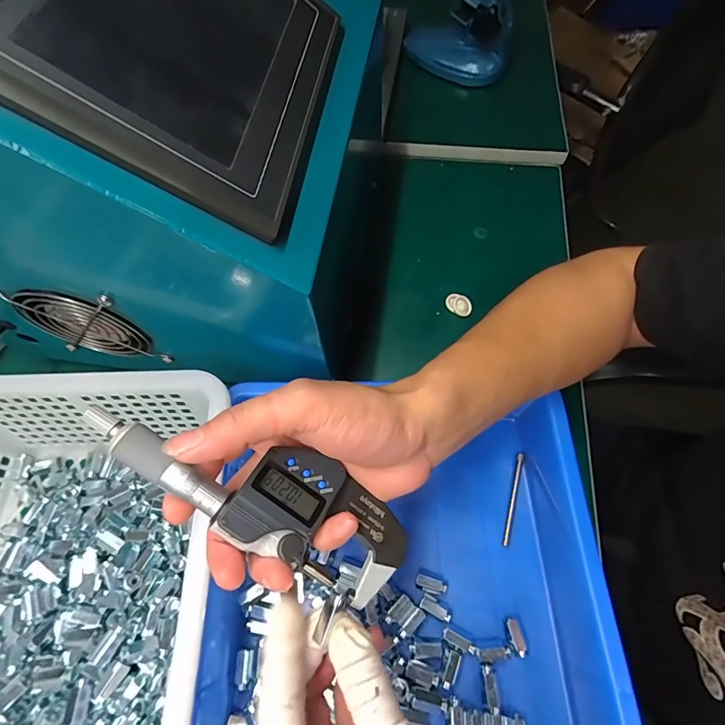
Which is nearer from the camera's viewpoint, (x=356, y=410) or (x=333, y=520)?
(x=356, y=410)

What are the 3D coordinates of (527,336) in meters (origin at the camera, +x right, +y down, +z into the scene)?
(0.100, -0.015, 0.242)

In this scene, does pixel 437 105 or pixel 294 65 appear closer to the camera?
pixel 294 65

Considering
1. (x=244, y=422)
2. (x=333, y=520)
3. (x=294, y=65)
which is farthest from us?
(x=294, y=65)

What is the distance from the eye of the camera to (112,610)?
26.7 cm

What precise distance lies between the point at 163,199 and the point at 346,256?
0.266 m

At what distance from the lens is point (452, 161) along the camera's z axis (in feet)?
1.606

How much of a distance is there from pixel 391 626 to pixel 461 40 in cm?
66.3

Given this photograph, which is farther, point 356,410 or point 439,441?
point 439,441

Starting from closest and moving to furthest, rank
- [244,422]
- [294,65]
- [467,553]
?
[244,422] < [294,65] < [467,553]

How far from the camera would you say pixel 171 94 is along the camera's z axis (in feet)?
0.618

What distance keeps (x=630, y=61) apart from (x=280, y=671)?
140.2 cm

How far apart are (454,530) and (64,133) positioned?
1.061ft

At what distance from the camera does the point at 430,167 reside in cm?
48.6

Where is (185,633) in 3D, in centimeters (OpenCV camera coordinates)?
(-9.3, 14.2, 21.1)

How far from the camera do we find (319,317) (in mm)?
425

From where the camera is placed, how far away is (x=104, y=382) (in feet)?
0.924

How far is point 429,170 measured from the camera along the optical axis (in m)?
0.486

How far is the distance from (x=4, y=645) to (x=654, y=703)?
0.528 meters

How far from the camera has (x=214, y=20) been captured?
0.699 feet

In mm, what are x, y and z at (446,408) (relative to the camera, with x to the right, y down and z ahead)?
(43, 23, 203)

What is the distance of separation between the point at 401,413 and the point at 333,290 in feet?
0.865

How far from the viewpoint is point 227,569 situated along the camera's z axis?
178 millimetres
